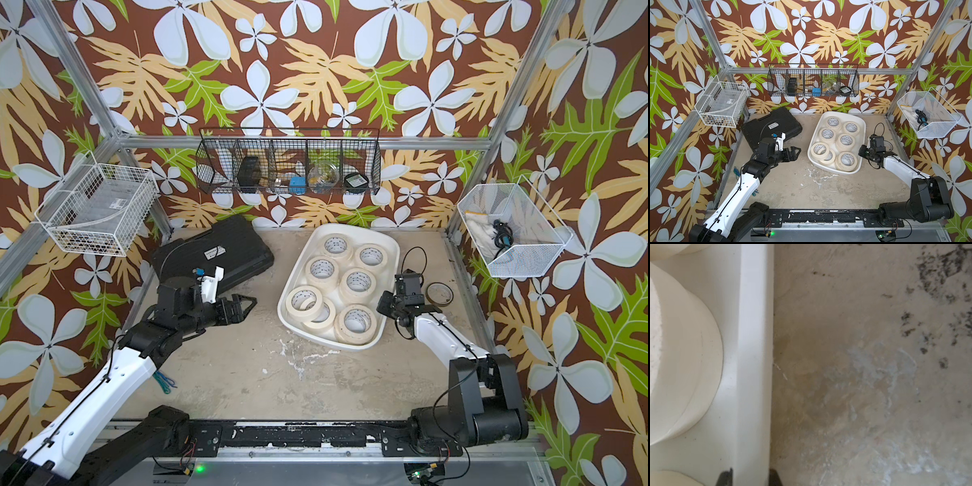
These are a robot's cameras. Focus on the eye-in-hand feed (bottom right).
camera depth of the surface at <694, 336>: 4.8 inches.
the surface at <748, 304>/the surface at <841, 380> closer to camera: The surface at <748, 304>.
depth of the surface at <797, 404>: 6.5 inches.
